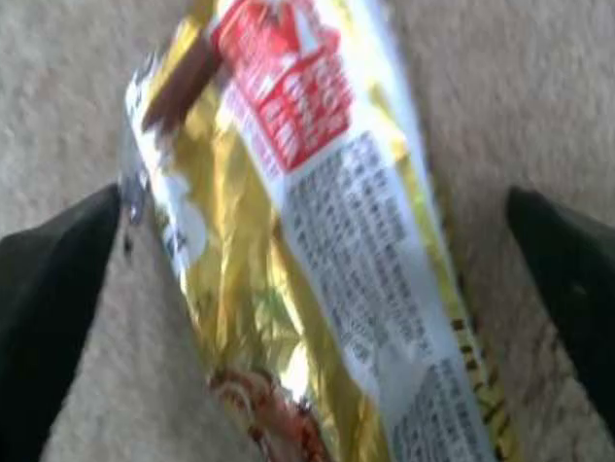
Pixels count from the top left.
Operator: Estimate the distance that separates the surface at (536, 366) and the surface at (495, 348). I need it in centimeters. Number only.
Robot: 1.3
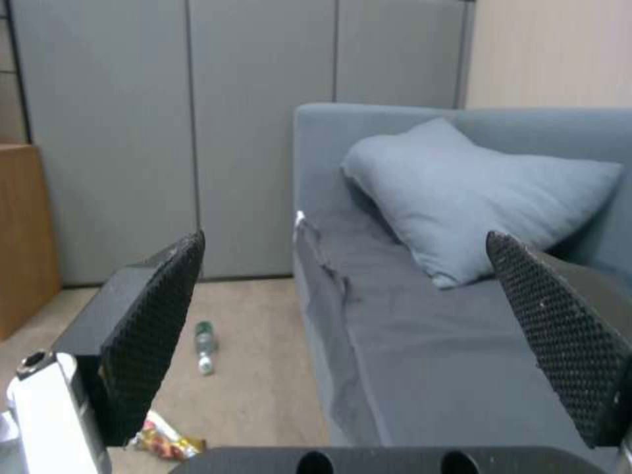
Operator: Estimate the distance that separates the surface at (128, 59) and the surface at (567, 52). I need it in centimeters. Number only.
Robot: 159.8
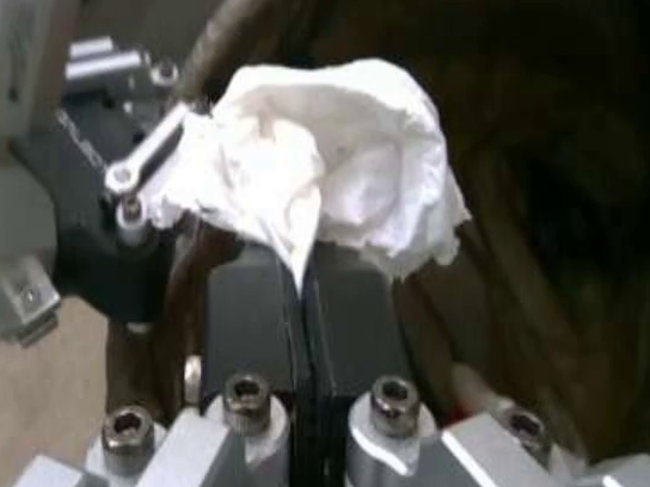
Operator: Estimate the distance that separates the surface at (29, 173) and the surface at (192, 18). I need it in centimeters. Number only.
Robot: 77.0
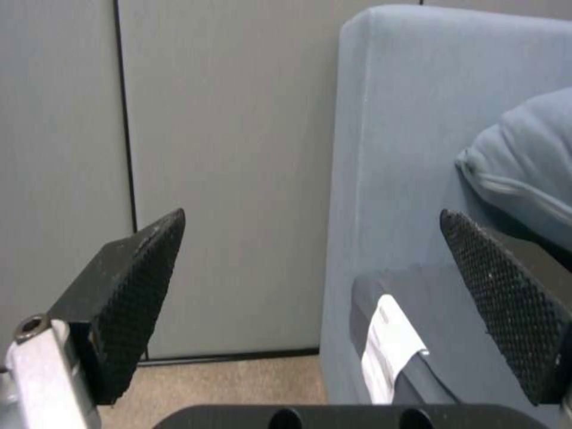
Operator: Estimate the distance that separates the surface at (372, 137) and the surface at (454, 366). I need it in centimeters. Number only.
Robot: 28.6
